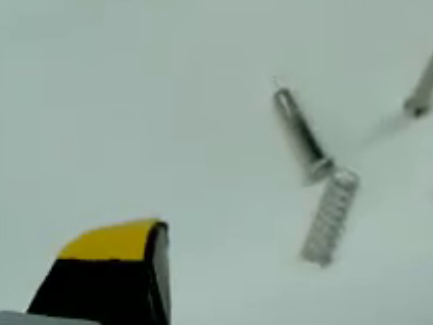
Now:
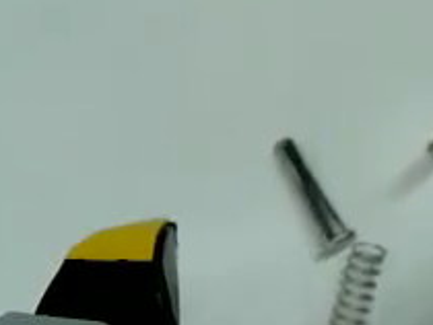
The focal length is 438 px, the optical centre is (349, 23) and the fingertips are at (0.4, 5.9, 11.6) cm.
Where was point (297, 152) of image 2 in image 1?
[292, 98]
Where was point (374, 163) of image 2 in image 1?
[356, 111]
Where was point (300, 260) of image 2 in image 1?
[289, 187]
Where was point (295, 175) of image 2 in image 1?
[290, 116]
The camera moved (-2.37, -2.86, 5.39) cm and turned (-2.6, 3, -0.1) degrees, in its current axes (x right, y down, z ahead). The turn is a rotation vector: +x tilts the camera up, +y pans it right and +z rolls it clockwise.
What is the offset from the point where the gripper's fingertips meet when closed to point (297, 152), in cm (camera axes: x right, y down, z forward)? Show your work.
Same point in image 1: (292, 98)
Lens distortion: small
With the camera's turn undone = (292, 98) rotated by (2.6, -3, 0.1) degrees = (269, 78)
Disparity in y = 78 - 152 = -74 px
Pixels from centre = 78 - 23 = 55 px
Depth = (focal length × move down - pixels from centre × move ahead) / disparity = (438 × (-2.86) - 55 × 5.39) / (-74) = (-1252.68 - 296.45) / (-74) = -1549.13 / (-74) = 20.9 cm
Right of the camera ≈ -2.5 cm
Down from the camera ≈ 6.4 cm
From the fingertips = (right, down, depth) - fingertips = (-2.5, 6.4, 20.9) - (0.4, 5.9, 11.6) = (-2.9, 0.5, 9.3) cm
Would closing now pinch that exact spot? no
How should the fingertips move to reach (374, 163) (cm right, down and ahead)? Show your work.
Same point in image 1: (356, 111)
Lens distortion: small
With the camera's turn undone = (356, 111) rotated by (2.6, -3, 0.1) degrees = (333, 91)
Disparity in y = 91 - 163 = -72 px
Pixels from centre = 91 - 23 = 68 px
Depth = (focal length × move down - pixels from centre × move ahead) / disparity = (438 × (-2.86) - 68 × 5.39) / (-72) = (-1252.68 - 366.52) / (-72) = -1619.2 / (-72) = 22.5 cm
Right of the camera ≈ 1.3 cm
Down from the camera ≈ 7.5 cm
From the fingertips = (right, down, depth) - fingertips = (1.3, 7.5, 22.5) - (0.4, 5.9, 11.6) = (0.9, 1.6, 10.9) cm
Would closing now pinch that exact spot? no
